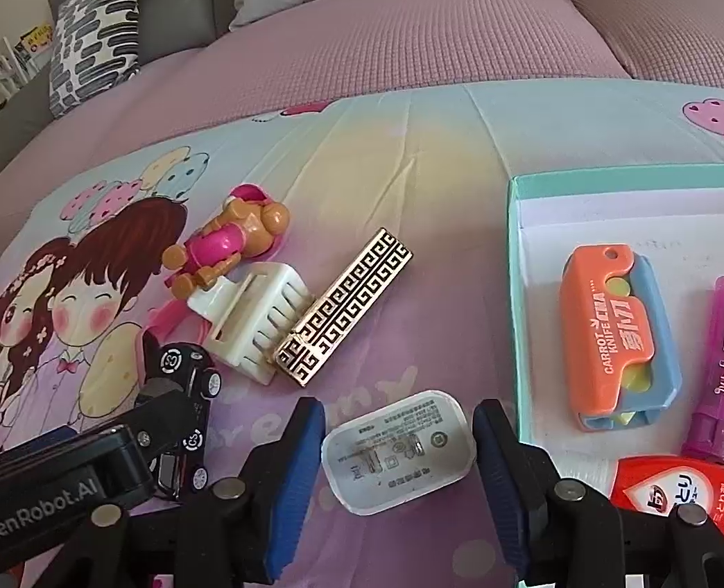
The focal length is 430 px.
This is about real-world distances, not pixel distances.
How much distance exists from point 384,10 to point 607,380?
0.566m

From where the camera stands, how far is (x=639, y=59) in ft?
1.083

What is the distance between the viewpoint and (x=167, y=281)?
208mm

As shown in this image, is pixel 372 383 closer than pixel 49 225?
Yes

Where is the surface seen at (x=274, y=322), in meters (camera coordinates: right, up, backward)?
(-0.040, -0.013, -0.190)

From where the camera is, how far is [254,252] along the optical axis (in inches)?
8.89

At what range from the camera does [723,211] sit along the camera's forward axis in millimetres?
157

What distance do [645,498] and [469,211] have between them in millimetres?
161

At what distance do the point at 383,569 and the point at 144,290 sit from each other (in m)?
0.225

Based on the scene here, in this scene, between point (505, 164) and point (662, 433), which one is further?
point (505, 164)

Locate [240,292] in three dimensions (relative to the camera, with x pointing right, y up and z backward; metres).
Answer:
(-0.059, 0.001, -0.202)

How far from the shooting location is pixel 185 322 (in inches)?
9.17

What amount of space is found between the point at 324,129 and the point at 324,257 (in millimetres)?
134

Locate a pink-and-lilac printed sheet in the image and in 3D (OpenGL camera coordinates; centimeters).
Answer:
[421,168], at (3.5, 7.5, -24.5)

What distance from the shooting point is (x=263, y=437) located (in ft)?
0.579

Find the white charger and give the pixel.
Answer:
(397, 453)

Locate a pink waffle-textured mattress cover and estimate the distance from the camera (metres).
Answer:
(387,37), 0.428 metres

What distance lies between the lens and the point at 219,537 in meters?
0.063

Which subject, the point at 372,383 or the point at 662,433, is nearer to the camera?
the point at 662,433

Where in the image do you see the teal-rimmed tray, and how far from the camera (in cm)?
[515,293], 14.6 cm

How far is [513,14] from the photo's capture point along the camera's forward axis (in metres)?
0.407
